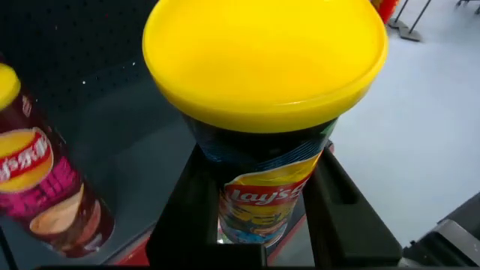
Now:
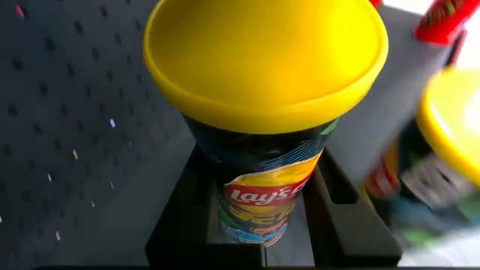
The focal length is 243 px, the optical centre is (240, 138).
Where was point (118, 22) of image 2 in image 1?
out of view
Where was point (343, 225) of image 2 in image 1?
on the gripper
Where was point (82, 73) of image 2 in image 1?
out of view
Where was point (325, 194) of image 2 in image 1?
on the gripper
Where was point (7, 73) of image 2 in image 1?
out of view
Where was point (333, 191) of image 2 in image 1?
on the gripper
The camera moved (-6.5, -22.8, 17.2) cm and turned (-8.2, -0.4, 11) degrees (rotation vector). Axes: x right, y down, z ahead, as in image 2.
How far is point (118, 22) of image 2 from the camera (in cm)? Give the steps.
Same point in image 1: out of view, so can't triangulate
Depth: about 23.1 cm
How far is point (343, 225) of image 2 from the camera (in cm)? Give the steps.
Same point in image 1: it moves with the camera, so can't triangulate
Depth: about 6.9 cm
